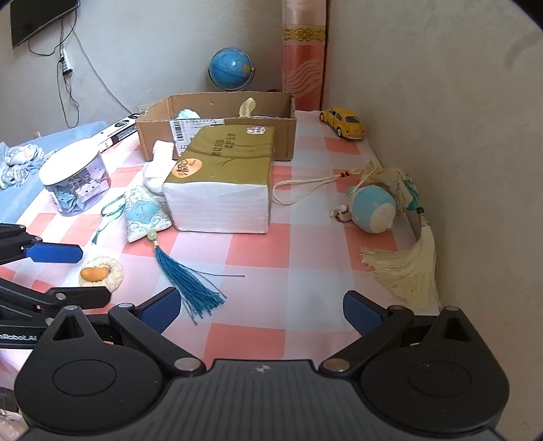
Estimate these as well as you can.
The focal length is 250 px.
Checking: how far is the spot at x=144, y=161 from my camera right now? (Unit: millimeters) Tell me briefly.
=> Approximately 358 millimeters.
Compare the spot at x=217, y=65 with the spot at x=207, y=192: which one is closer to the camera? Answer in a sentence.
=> The spot at x=207, y=192 is the nearer one.
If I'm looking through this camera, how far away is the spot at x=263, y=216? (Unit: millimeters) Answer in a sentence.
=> I'd estimate 226 millimeters.
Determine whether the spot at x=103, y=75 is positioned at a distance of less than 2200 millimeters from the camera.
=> yes
